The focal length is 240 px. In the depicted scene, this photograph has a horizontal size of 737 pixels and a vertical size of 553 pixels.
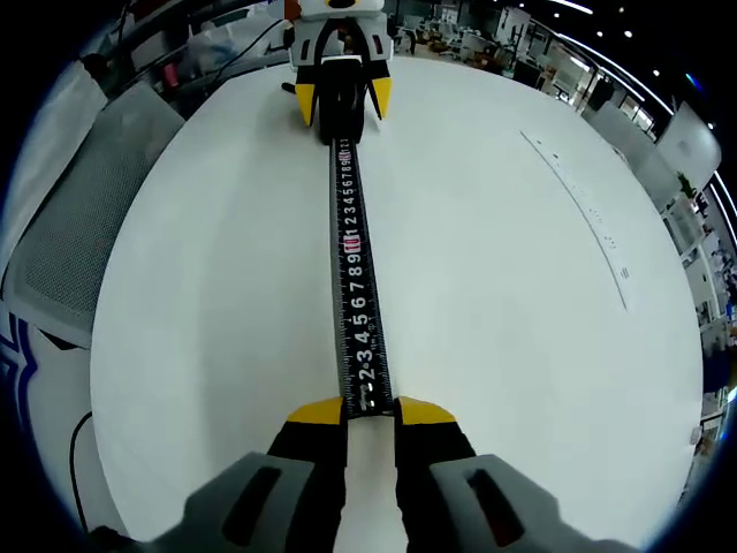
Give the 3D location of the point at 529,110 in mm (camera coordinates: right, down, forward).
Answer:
(346, -388, 349)

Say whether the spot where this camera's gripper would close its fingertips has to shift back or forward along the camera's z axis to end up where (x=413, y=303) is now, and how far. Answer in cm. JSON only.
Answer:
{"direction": "forward", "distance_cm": 2.8}

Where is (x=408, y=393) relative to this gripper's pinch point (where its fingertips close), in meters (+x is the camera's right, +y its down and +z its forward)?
(0.017, 0.001, 0.005)

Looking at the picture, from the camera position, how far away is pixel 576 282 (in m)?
0.167

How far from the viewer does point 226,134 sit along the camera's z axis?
0.788ft

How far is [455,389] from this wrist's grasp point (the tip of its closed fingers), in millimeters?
46

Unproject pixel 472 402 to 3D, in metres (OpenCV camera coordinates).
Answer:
(0.061, 0.072, 0.128)

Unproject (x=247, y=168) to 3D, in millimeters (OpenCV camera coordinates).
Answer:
(-127, -118, 204)

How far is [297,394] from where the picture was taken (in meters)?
0.126

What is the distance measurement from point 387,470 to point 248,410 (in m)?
0.089

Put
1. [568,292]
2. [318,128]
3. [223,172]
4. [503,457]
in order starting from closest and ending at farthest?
[503,457]
[568,292]
[223,172]
[318,128]

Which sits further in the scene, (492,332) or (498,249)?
(498,249)

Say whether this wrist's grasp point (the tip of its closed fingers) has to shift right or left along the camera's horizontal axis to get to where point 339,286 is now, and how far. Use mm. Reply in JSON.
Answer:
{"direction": "left", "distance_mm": 24}

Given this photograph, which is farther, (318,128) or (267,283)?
(318,128)

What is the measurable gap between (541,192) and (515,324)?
173 mm

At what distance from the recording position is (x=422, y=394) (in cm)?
13.0

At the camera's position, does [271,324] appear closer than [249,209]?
Yes

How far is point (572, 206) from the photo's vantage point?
0.212 metres

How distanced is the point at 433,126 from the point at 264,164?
8.03 inches

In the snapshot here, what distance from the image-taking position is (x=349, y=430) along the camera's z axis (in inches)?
4.71

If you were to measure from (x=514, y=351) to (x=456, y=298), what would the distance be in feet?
0.183

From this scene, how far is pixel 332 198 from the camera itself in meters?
0.178

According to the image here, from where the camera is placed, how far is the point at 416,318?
0.149m

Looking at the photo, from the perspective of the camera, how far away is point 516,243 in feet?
0.586

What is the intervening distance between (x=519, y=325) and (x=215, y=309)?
0.214 metres

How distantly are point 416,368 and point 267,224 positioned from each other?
0.490 feet

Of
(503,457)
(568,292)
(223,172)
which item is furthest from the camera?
(223,172)
